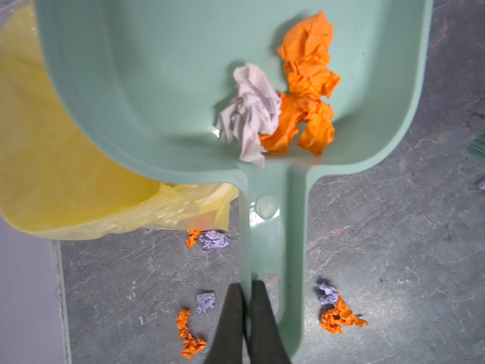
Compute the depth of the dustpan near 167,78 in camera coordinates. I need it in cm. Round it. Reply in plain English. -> Approximately 10 cm.
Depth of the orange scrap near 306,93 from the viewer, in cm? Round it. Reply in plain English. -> 11 cm.
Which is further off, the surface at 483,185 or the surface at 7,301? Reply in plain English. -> It would be the surface at 7,301.
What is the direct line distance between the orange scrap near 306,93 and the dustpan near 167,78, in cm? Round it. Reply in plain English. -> I'd say 7 cm.
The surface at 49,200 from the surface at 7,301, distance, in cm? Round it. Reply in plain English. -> Around 38 cm.
